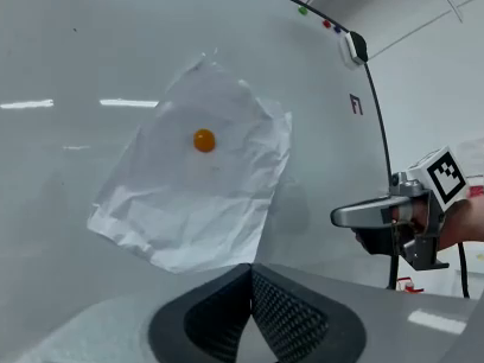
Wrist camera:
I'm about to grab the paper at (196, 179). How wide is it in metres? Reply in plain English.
0.21 m or so.
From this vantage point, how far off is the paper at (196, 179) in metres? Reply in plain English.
Somewhere near 0.24 m.
